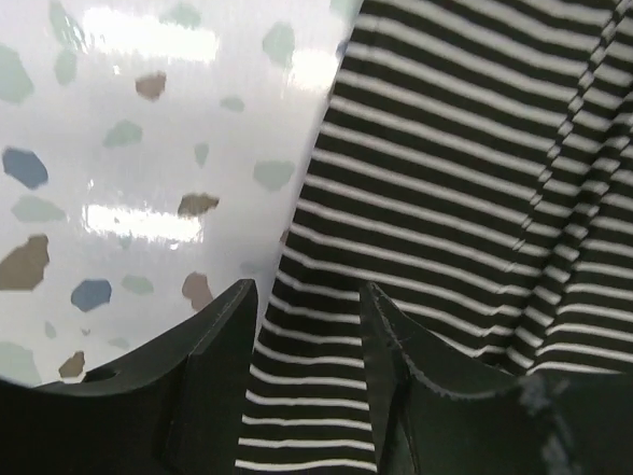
Is the gripper more to the left than the striped cloth at x=487, y=178 is?
Answer: yes
How far forward of the tool tip is the striped cloth at x=487, y=178, along the tool axis?
Answer: Roughly 0.043 meters ahead of the tips.
